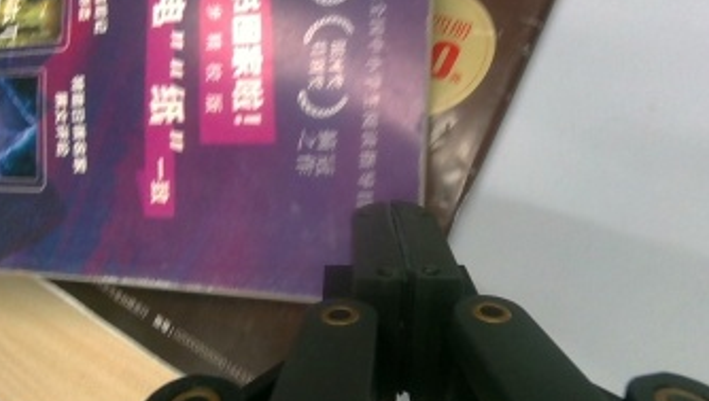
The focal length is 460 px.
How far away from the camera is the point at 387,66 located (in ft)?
0.41

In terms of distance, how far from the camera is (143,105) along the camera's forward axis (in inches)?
5.45

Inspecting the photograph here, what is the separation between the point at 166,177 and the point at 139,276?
3.0 centimetres

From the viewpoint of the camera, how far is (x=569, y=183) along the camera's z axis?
117mm

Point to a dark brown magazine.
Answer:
(491, 71)

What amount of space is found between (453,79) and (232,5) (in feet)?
0.23

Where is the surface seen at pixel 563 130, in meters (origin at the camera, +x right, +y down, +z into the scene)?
(0.054, -0.018, 0.121)

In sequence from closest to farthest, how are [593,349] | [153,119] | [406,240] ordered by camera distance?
[406,240], [593,349], [153,119]

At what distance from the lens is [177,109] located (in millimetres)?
135

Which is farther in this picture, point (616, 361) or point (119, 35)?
point (119, 35)

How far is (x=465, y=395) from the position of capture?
0.223 feet

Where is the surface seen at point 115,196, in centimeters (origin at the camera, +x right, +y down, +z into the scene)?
(-7.1, -0.1, 13.6)

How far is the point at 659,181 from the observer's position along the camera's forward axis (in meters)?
0.11

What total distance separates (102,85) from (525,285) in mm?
136

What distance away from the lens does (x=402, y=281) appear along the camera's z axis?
75 mm

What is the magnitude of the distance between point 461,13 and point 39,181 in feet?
0.46

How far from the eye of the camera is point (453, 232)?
0.12m

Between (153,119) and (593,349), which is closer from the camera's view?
(593,349)
